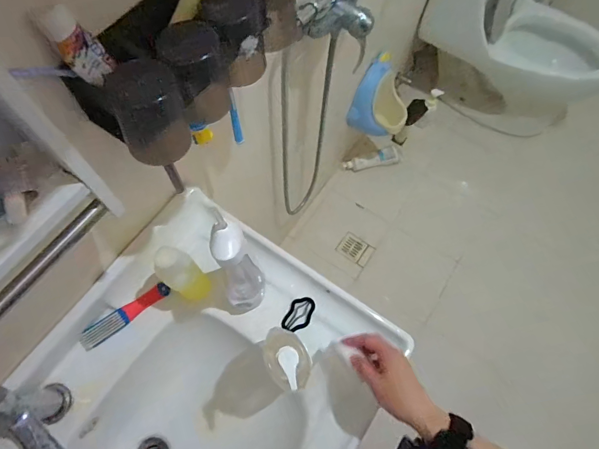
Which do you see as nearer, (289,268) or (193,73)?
(193,73)

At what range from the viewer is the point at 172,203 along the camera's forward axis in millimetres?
620

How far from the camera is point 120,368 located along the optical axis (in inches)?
23.64

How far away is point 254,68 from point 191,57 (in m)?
0.07

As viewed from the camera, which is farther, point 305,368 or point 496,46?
point 496,46

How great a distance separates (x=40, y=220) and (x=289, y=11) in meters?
0.35

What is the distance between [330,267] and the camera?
1.46 metres

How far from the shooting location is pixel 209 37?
1.235 feet

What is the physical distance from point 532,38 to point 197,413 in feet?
5.33

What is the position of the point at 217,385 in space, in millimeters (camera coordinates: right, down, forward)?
(-147, 286, 642)

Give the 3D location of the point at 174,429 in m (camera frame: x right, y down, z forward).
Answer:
(-0.222, 0.361, 0.632)

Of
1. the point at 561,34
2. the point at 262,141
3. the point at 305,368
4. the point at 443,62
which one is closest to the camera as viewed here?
the point at 305,368

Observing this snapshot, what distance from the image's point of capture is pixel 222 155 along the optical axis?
27.73 inches

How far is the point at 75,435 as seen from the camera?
1.745 ft

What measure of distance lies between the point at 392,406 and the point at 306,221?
106.3cm

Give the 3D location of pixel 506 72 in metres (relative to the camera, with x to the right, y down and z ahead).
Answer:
(0.818, -0.606, 1.534)

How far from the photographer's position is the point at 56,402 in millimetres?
513

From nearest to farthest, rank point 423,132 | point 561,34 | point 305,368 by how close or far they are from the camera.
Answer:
point 305,368 < point 561,34 < point 423,132

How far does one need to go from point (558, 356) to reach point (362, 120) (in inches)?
42.92

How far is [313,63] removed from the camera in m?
0.91

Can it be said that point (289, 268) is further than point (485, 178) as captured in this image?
No

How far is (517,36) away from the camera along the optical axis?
1.41 m

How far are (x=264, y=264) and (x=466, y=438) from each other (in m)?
0.36
